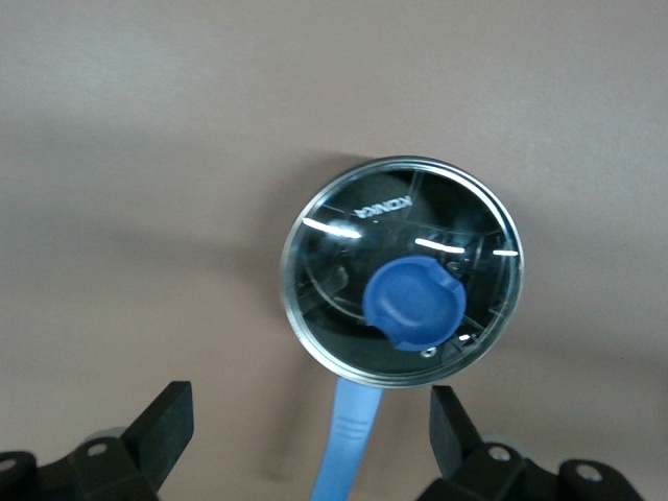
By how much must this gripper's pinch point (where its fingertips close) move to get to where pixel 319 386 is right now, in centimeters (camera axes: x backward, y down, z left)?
(-24.3, 7.0, 0.7)

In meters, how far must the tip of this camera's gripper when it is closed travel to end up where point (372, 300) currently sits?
0.089

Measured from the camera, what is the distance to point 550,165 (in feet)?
1.154

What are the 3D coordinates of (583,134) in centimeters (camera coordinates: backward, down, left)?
(-34.5, -10.4, -21.2)

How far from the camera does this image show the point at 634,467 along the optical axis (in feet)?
1.434

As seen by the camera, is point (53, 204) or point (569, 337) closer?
point (53, 204)

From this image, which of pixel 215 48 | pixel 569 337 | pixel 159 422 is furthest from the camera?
pixel 569 337

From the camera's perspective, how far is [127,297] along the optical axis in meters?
0.380

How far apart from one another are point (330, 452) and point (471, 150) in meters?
0.276

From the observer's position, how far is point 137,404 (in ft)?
1.347

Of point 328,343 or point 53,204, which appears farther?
point 53,204

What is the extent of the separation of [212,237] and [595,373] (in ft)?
1.315

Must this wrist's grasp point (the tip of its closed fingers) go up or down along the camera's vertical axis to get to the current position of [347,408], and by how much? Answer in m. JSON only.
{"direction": "down", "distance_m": 0.059}

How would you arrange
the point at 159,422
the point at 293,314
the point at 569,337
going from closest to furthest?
the point at 159,422, the point at 293,314, the point at 569,337

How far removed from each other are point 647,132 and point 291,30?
313 millimetres

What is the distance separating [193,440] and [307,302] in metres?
0.236

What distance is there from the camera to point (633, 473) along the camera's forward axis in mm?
439

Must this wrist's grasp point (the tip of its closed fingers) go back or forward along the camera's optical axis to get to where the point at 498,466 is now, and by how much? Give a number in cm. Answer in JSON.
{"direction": "back", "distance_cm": 6.4}

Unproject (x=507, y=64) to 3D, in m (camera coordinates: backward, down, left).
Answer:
(-0.330, -0.157, -0.140)

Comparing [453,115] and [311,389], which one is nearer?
[453,115]

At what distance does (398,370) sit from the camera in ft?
1.035

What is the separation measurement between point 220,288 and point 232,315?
0.095ft

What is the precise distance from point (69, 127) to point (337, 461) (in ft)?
1.164

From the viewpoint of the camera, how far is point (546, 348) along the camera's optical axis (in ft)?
1.308

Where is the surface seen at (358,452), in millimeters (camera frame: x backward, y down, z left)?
(-319, 157, -17)

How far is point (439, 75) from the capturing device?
332 millimetres

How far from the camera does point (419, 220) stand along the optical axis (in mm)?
330
